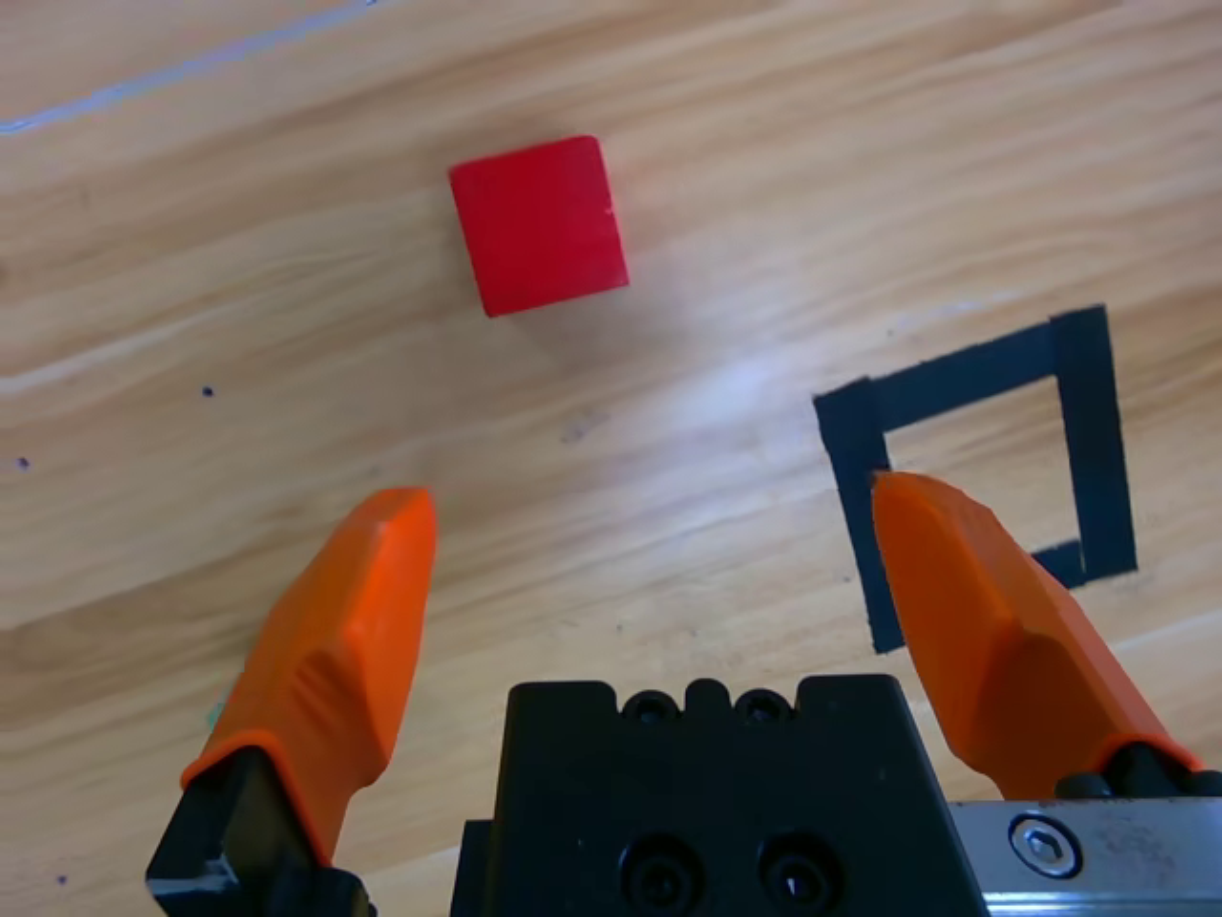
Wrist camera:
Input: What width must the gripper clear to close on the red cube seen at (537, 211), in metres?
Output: 0.039 metres.
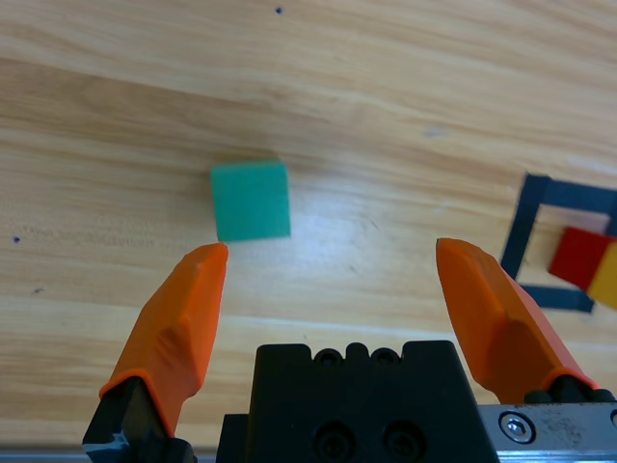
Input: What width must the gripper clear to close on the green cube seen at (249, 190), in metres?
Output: 0.039 metres.
